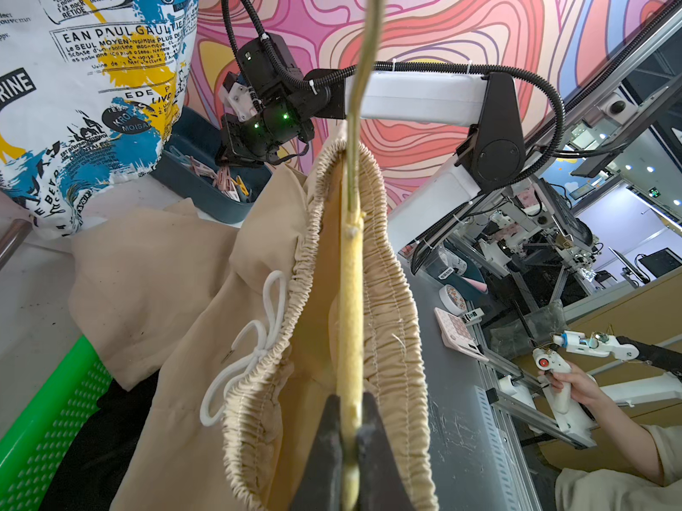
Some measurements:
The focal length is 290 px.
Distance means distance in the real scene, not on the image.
How far is the point at [59, 341] from the point at [224, 139]?
About 13.6 in
Guess how far the point at [52, 414] is from the lens.
About 8.2 in
What's the distance from my viewpoint to the point at [524, 202]?
About 29.6 in
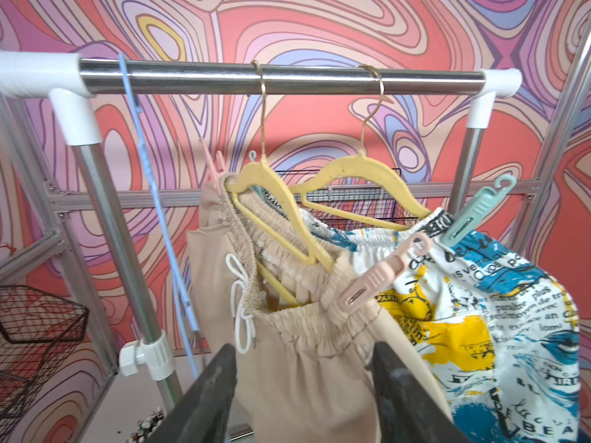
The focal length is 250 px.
How far is the point at [516, 328] from the point at [402, 77]?
About 9.5 in
Guess how far the point at [402, 77] is from the lens.
About 9.4 in
What's the distance from my viewpoint to the point at [514, 394]?
About 9.5 in
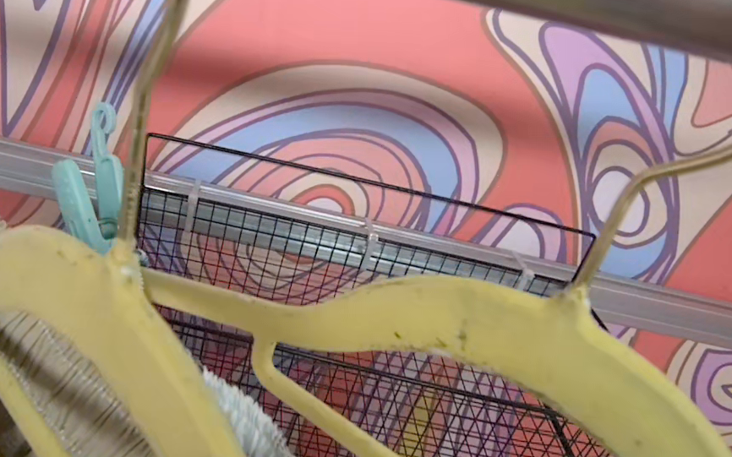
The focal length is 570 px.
How far is the point at [710, 215] from the point at [669, 109]?
About 4.1 in
Guess how far the point at [710, 215] is from the lens.
About 21.7 in
What's the distance from my viewpoint to the point at [438, 50]?
About 18.1 in
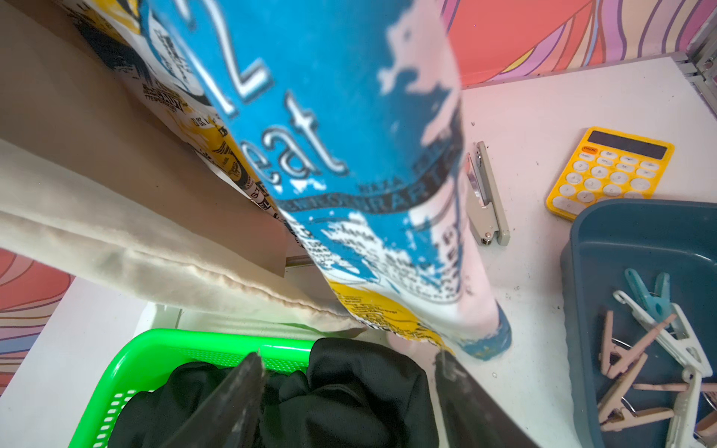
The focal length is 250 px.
How far is the point at [580, 391] from the point at [595, 363]?
About 2.2 in
Guess how far the point at [384, 410] is from the lens.
About 8.1 in
What's the distance from my viewpoint to the point at [166, 343]?
About 12.0 in
